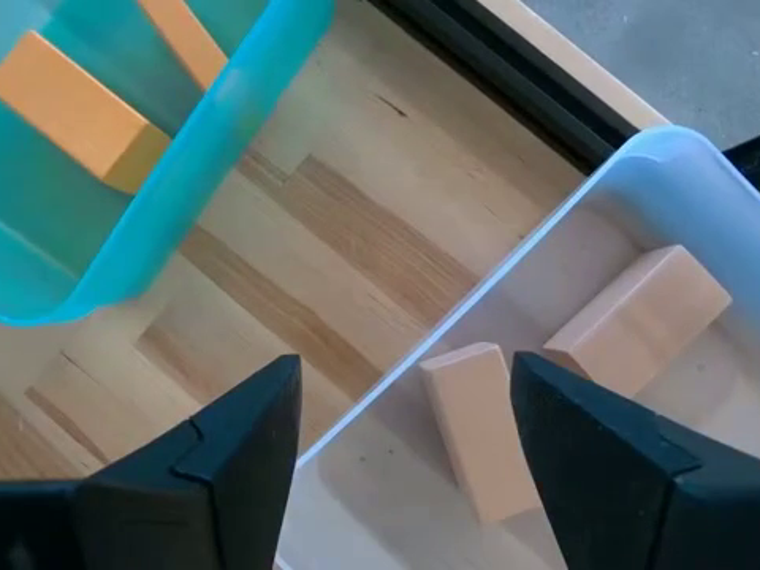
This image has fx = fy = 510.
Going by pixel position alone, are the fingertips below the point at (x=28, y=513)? no
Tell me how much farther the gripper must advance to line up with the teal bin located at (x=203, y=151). 9.1 centimetres
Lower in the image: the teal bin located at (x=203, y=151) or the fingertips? the fingertips
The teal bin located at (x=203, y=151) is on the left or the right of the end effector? left
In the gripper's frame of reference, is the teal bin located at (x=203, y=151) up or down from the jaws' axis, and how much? up: 3.7 centimetres
